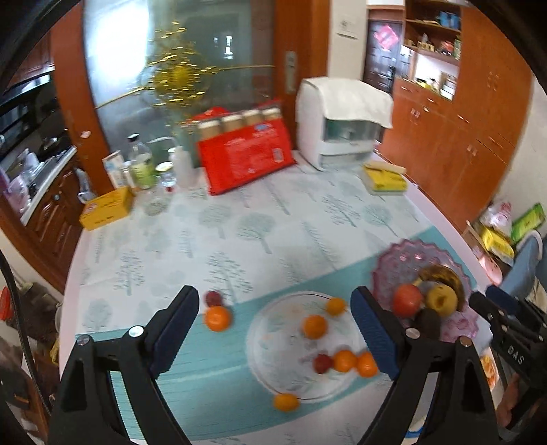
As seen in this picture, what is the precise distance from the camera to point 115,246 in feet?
1.451

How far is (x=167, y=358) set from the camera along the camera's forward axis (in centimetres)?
6.7

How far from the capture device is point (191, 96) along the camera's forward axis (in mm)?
513

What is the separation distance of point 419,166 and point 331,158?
5.557 ft

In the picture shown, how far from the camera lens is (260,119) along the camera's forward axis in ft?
1.759

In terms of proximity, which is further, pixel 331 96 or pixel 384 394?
pixel 331 96

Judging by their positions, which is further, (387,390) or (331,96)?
(331,96)

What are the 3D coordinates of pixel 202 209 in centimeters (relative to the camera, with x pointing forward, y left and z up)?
(52.8, 18.2, 6.0)

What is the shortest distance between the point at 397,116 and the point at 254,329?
2.328 m

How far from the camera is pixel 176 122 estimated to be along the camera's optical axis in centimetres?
55.9

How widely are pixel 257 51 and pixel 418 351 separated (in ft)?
2.487

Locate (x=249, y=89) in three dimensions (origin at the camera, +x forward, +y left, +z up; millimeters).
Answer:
(582, 77, 475)

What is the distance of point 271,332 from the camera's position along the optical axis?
0.327m

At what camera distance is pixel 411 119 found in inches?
59.69

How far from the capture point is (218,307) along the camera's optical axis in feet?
1.059

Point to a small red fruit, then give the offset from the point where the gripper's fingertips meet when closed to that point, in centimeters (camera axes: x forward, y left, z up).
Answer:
(321, 363), offset (13.8, -7.5, -16.3)

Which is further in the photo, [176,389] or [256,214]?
[256,214]

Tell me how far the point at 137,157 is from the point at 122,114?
0.175 metres

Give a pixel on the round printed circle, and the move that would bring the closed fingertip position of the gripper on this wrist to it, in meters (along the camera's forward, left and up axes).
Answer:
[273, 328], offset (0.201, -0.003, -0.129)

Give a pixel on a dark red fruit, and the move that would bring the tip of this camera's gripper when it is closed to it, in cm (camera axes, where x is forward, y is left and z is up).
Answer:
(214, 299), offset (21.0, 10.0, -8.0)
